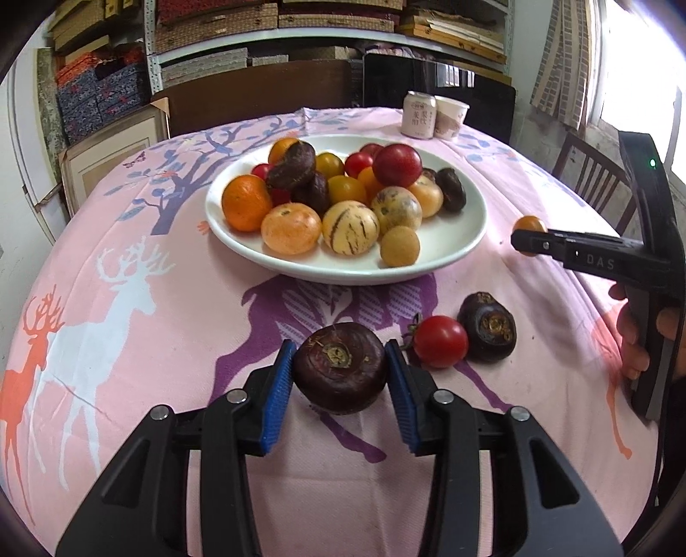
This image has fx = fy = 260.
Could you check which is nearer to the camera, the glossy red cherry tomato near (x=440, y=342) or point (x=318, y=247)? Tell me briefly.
Closer: the glossy red cherry tomato near (x=440, y=342)
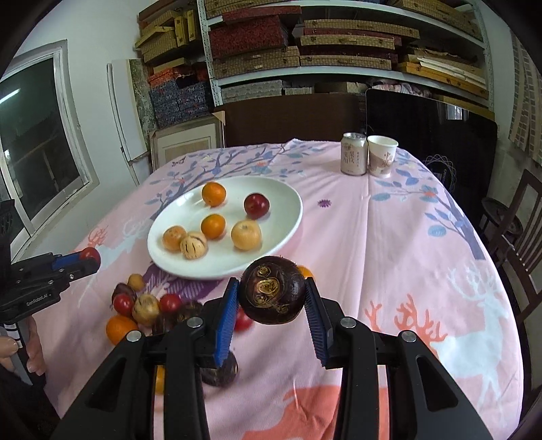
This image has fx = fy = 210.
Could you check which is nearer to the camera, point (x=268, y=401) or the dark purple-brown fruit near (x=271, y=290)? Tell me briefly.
Closer: the dark purple-brown fruit near (x=271, y=290)
